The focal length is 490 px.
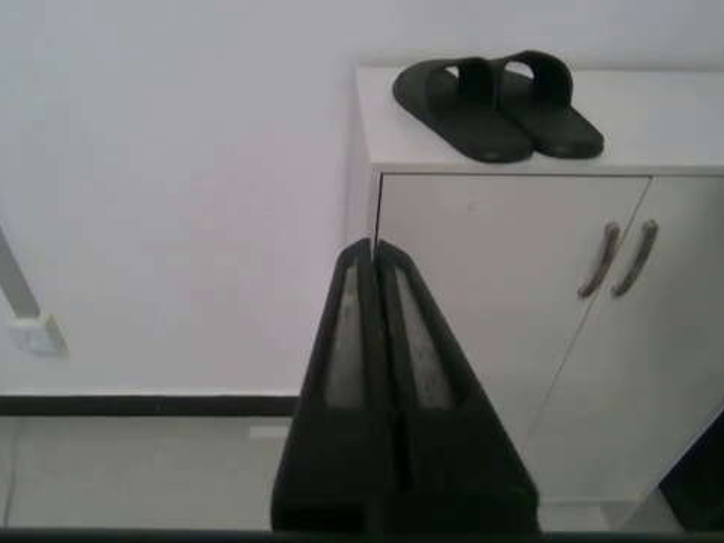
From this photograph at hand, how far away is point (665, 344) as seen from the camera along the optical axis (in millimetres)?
482

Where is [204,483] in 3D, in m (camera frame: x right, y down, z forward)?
(-0.256, 0.343, 0.766)

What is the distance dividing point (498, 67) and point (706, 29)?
1.028 ft

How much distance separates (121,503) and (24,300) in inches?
13.61

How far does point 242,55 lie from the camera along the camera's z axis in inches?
19.59

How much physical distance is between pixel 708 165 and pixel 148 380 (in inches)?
30.60

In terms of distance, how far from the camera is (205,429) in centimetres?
82.8

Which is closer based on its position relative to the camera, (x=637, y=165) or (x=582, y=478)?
(x=637, y=165)

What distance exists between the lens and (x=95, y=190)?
0.569m

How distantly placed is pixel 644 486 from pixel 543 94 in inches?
22.41

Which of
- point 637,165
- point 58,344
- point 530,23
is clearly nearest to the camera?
point 637,165

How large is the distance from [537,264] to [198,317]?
0.493m

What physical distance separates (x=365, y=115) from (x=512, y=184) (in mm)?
127

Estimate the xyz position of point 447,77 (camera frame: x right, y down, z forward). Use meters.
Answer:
(0.073, -0.169, 0.432)

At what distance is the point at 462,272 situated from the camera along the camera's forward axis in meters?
0.398

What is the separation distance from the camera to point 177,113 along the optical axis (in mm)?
526

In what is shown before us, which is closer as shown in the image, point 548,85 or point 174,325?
point 548,85

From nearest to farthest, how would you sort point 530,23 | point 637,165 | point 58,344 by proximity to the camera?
point 637,165, point 530,23, point 58,344

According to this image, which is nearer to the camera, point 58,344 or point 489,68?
point 489,68

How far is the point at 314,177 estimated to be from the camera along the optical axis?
0.585m

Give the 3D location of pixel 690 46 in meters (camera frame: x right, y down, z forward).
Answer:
(0.356, -0.246, 0.550)

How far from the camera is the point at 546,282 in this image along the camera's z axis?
41.6cm

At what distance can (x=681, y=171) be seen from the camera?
364 millimetres
